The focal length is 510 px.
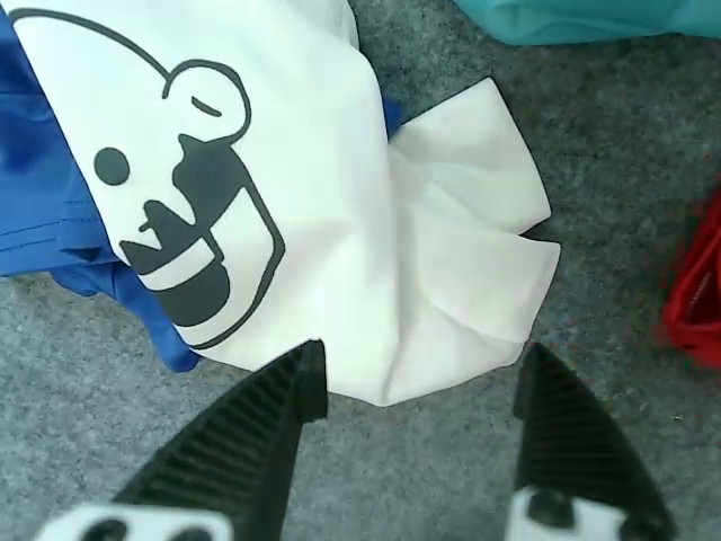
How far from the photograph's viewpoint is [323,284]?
18.3 cm

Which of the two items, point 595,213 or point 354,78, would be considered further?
point 595,213

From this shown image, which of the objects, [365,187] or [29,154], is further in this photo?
[29,154]

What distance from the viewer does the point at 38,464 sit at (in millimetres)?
257

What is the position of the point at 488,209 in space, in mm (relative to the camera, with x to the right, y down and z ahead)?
(54, -27, 214)

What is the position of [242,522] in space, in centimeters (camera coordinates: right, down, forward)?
(-1.8, 3.8, 7.8)

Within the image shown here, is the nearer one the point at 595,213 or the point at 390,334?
the point at 390,334

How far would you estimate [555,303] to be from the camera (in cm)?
24.0

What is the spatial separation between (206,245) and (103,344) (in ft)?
0.389

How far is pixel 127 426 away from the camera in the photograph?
0.833 ft

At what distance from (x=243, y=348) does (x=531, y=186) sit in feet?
0.448

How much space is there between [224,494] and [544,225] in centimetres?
19.2

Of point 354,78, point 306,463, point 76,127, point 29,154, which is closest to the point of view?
point 76,127

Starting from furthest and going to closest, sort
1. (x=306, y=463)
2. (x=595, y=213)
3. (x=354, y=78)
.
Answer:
(x=306, y=463), (x=595, y=213), (x=354, y=78)

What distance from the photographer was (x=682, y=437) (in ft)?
0.833

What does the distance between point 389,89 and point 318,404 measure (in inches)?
5.92

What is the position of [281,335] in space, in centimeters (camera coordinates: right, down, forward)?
(-3.0, 2.4, 19.7)

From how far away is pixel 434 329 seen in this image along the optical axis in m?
0.213

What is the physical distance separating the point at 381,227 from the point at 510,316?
82 mm

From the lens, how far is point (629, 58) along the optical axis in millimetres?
218

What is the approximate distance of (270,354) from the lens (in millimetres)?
203

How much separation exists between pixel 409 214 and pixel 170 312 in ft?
0.308

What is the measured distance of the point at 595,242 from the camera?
0.767 feet
